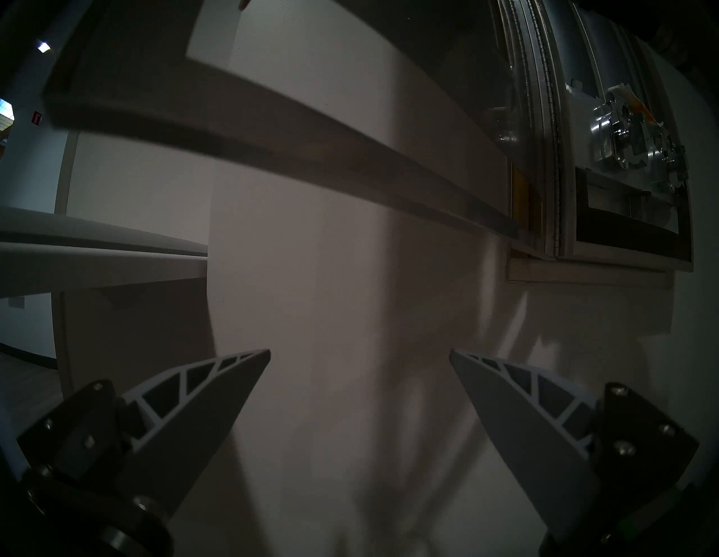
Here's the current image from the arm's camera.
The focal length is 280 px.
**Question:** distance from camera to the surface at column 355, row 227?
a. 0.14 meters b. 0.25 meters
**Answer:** b. 0.25 meters

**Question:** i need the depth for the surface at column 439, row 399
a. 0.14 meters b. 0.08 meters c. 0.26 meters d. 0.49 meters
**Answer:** c. 0.26 meters

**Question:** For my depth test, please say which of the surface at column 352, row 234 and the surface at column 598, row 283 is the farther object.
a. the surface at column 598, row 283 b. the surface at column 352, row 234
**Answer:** a. the surface at column 598, row 283

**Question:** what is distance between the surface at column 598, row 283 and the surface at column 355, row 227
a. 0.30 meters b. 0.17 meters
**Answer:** a. 0.30 meters

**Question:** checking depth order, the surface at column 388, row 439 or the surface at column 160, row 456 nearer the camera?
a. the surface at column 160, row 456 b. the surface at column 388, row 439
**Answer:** a. the surface at column 160, row 456

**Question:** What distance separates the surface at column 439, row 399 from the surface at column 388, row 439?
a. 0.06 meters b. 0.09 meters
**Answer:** a. 0.06 meters

